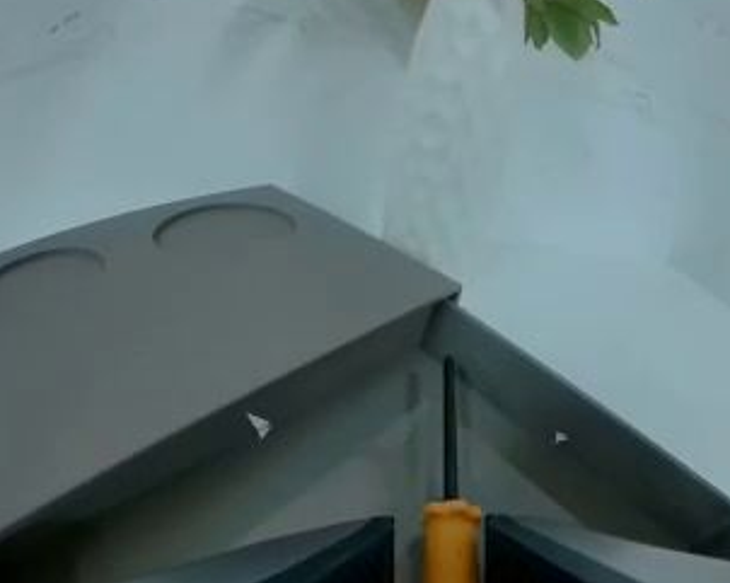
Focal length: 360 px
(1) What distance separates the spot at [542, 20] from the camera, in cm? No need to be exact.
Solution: 16 centimeters
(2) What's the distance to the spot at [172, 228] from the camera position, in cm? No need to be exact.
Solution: 20 centimeters
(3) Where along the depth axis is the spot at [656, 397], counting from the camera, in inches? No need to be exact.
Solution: 7 inches
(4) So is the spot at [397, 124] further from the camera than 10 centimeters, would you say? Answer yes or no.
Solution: yes
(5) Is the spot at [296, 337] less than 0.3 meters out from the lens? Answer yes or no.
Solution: yes
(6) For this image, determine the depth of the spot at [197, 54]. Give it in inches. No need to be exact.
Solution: 9 inches
